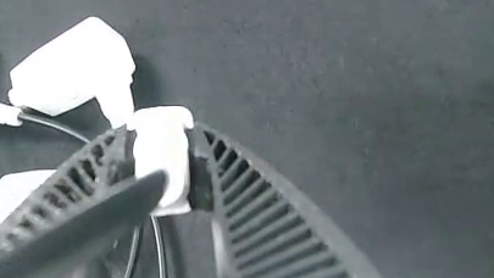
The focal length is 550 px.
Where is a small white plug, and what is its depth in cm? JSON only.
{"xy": [162, 166], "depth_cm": 11.5}
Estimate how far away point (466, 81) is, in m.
0.229
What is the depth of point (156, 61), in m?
0.259
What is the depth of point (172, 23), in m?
0.267
